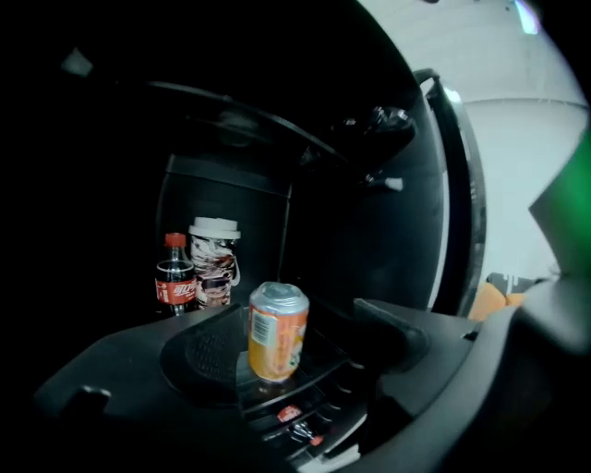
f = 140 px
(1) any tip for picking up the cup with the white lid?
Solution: grip the sides gently, keep it upright
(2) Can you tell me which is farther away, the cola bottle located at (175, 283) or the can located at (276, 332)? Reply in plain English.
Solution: Ranking the cola bottle located at (175, 283) and the can located at (276, 332) by depth, the farther comes out as the cola bottle.
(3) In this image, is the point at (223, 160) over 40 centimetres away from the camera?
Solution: No
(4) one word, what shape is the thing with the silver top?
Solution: cylinder
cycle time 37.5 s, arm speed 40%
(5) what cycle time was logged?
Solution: 37.5 s
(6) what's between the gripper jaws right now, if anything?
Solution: an orange drink can
